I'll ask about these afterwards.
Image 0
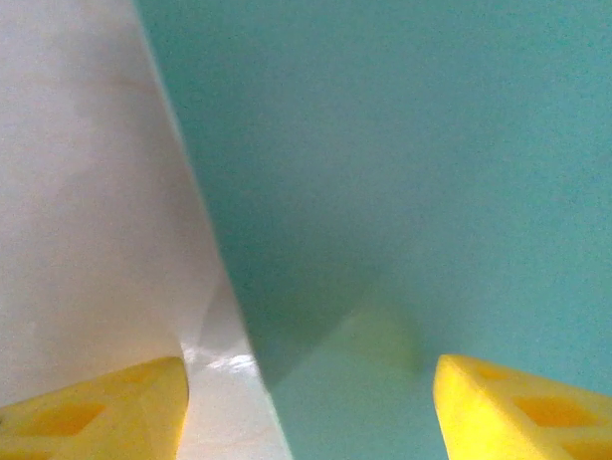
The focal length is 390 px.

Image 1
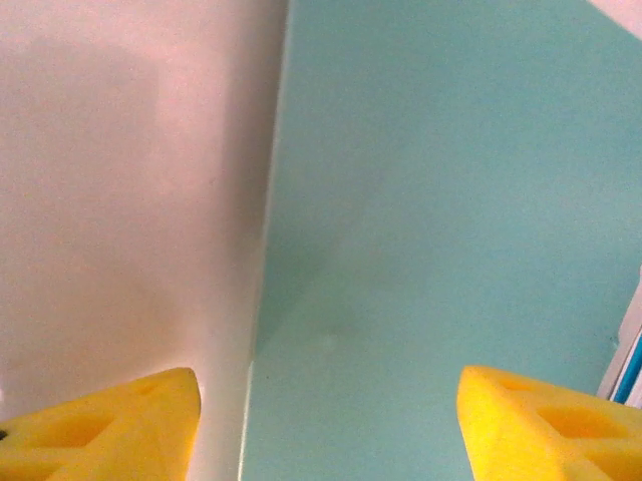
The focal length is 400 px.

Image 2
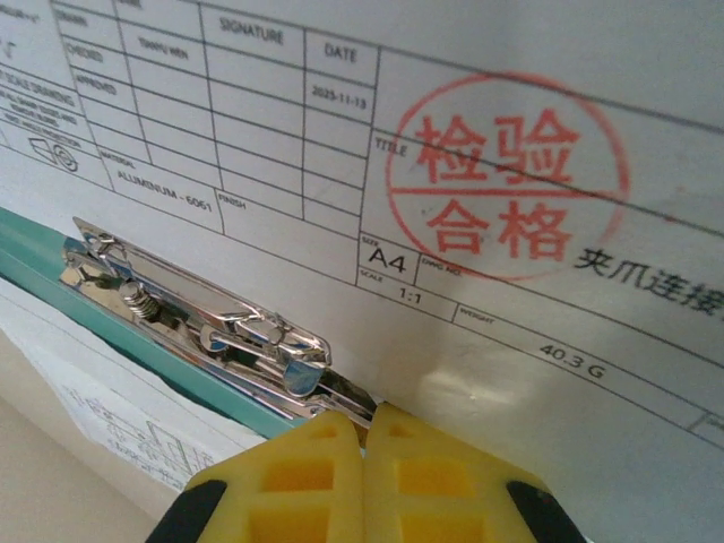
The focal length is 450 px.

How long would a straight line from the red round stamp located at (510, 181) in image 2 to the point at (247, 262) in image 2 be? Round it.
0.05 m

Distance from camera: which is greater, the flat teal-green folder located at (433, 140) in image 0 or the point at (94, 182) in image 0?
the flat teal-green folder located at (433, 140) in image 0

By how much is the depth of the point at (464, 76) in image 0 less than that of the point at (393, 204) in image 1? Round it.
0.03 m

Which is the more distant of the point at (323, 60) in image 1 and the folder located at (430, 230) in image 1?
the folder located at (430, 230) in image 1

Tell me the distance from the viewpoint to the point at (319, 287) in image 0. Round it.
0.10 m

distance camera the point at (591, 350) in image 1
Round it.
0.22 m

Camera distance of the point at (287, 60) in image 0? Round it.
0.08 m

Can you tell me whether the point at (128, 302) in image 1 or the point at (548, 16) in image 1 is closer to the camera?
the point at (128, 302) in image 1

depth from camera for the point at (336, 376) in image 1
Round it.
0.13 m

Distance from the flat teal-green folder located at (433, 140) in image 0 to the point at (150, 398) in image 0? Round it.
0.08 m

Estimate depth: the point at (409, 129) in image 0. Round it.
0.09 m

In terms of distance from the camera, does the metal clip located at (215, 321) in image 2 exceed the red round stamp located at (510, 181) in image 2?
yes

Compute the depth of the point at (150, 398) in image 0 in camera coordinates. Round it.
0.07 m

